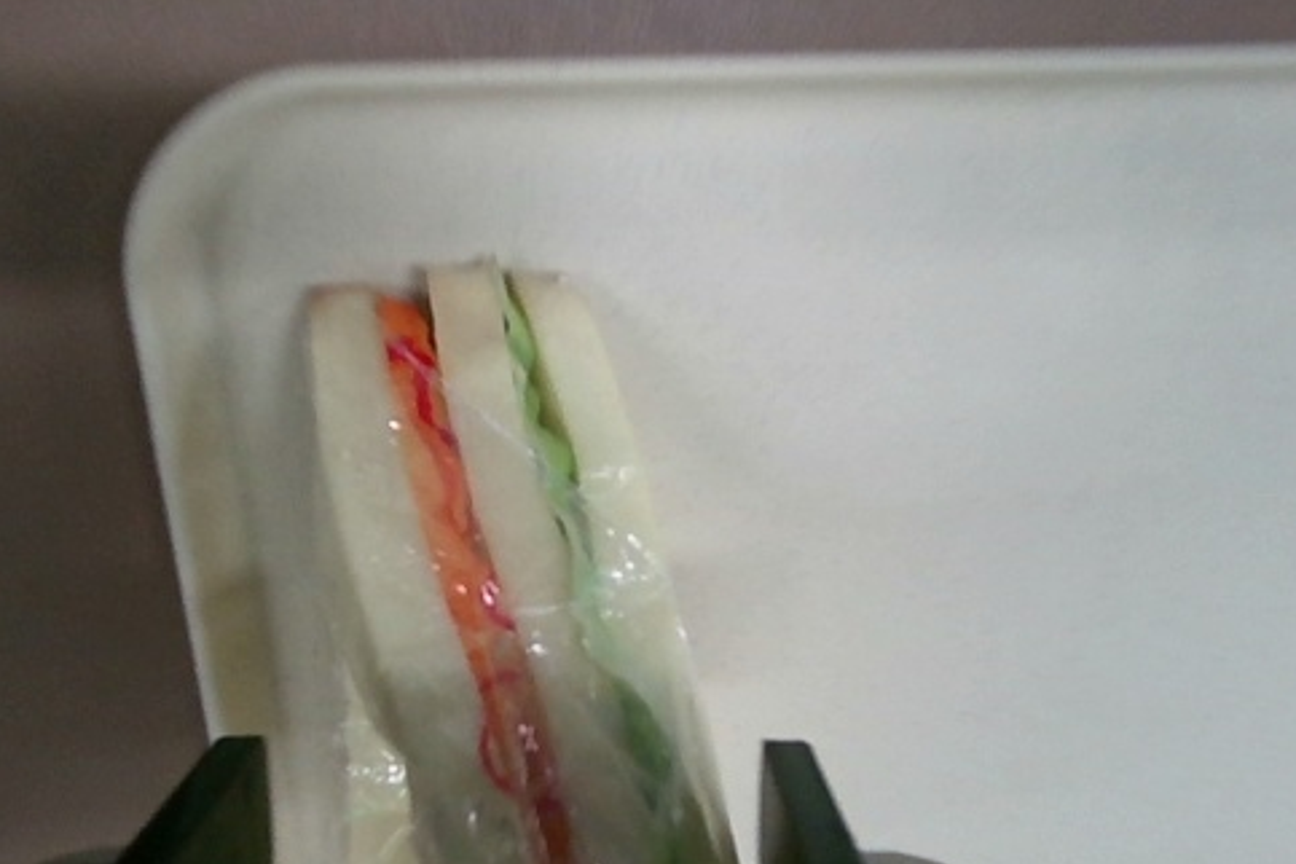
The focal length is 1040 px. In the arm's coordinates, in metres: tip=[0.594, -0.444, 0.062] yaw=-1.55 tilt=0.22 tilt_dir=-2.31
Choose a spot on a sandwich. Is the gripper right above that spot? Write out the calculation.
Sandwich: at (511, 586)
Where the gripper would land: (520, 771)
Error right in the picture ≈ 0.001 m
Error up in the picture ≈ 0.030 m
Picture right, in the arm's axes = (cos(yaw), sin(yaw)) = (cos(-1.55), sin(-1.55)) = (0.021, -1.000)
Picture up, in the arm's axes = (-sin(yaw), cos(yaw)) = (1.000, 0.021)
Move = error right × picture right + error up × picture up = 0.001 × (0.021, -1.000) + 0.030 × (1.000, 0.021) = (0.030, 0.000) m
Goal = tip + move = (0.594, -0.444) + (0.030, 0.000) = (0.624, -0.444) m
Distance to move = √(0.030² + 0.000²) = 0.030 m
Lined up (within 0.02 m)? 0.030 ≥ 0.02, so no
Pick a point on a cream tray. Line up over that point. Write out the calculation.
Cream tray: at (1020, 452)
Where the gripper would land: (520, 771)
Error right in the picture ≈ 0.114 m
Error up in the picture ≈ 0.028 m
Picture right, in the arm's axes = (cos(yaw), sin(yaw)) = (cos(-1.55), sin(-1.55)) = (0.021, -1.000)
Picture up, in the arm's axes = (-sin(yaw), cos(yaw)) = (1.000, 0.021)
Move = error right × picture right + error up × picture up = 0.114 × (0.021, -1.000) + 0.028 × (1.000, 0.021) = (0.030, -0.113) m
Goal = tip + move = (0.594, -0.444) + (0.030, -0.113) = (0.624, -0.557) m
Distance to move = √(0.030² + (-0.113)²) = 0.117 m
Already lined up (within 0.02 m)? 0.117 ≥ 0.02, so no
